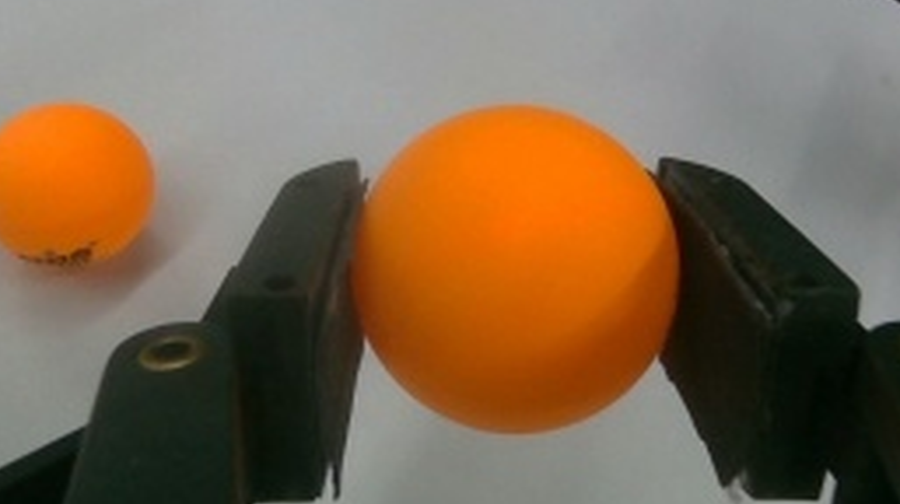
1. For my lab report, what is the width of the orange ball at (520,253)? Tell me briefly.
Somewhere near 3.3 centimetres.
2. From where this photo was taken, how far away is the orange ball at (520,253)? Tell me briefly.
7.0 centimetres, roughly.
